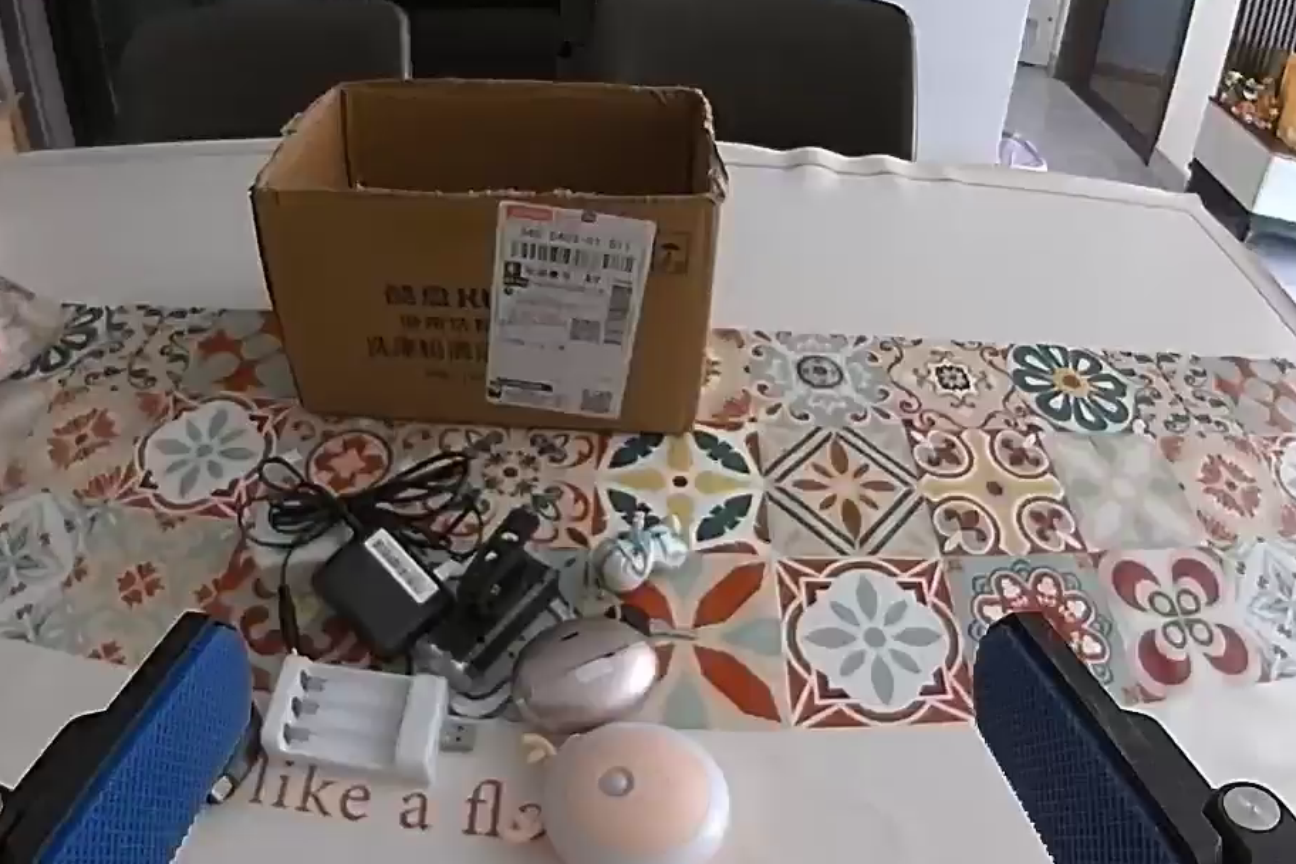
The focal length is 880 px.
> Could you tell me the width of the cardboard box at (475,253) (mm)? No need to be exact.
The cardboard box at (475,253) is approximately 230 mm in width.
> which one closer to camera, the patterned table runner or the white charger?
Between the patterned table runner and the white charger, the one closer to the camera is the white charger.
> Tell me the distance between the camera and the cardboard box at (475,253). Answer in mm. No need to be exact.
In this image, the depth of the cardboard box at (475,253) is roughly 419 mm.
